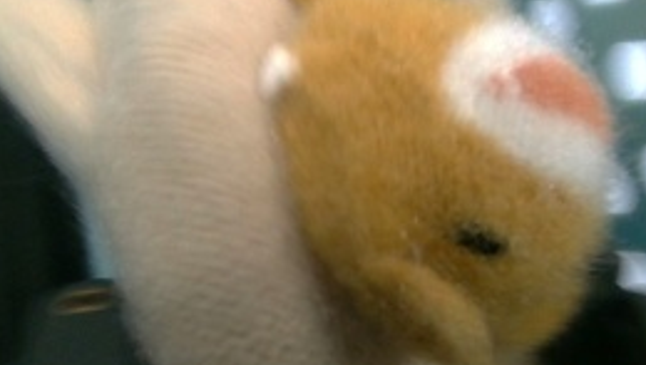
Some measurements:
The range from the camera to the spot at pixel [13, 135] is 8.8 centimeters.
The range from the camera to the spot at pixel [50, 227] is 9.0 centimeters.
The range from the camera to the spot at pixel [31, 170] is 9.1 centimeters.
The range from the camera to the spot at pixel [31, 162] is 9.1 centimeters.
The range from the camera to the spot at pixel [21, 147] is 8.9 centimeters.
